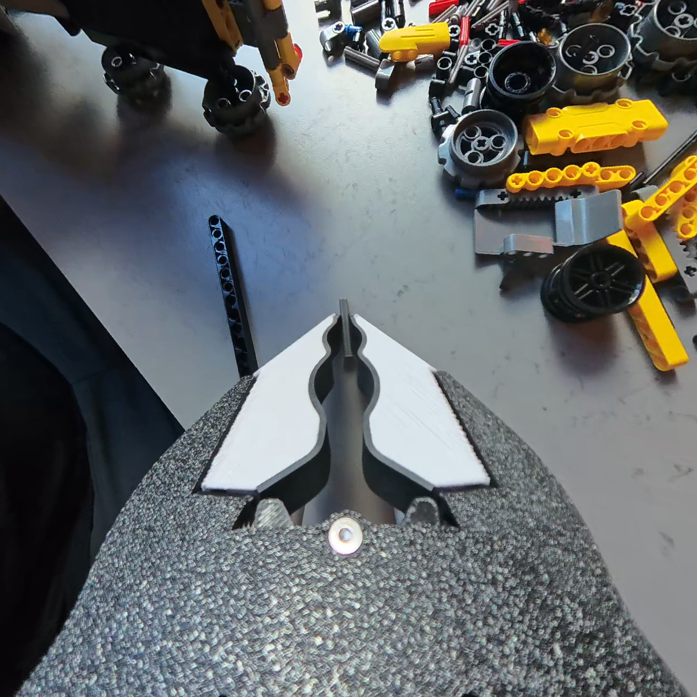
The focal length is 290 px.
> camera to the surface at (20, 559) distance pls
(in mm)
Roughly 210 millimeters from the viewpoint.
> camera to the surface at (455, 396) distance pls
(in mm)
Roughly 88 millimeters from the viewpoint.
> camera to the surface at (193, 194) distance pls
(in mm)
Roughly 177 millimeters from the viewpoint.
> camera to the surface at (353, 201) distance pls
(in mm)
Roughly 162 millimeters from the viewpoint.
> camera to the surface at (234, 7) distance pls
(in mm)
Roughly 130 millimeters from the viewpoint.
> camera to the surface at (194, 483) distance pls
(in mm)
Roughly 64 millimeters from the viewpoint.
